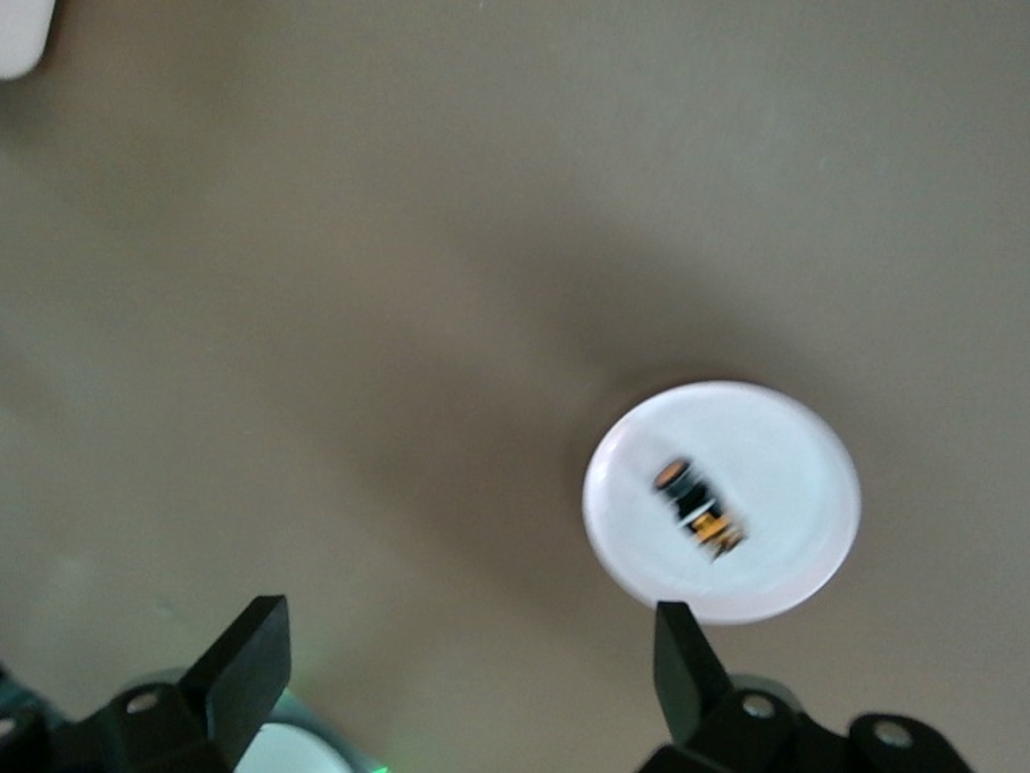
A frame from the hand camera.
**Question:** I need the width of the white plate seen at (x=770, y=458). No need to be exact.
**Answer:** 19 centimetres

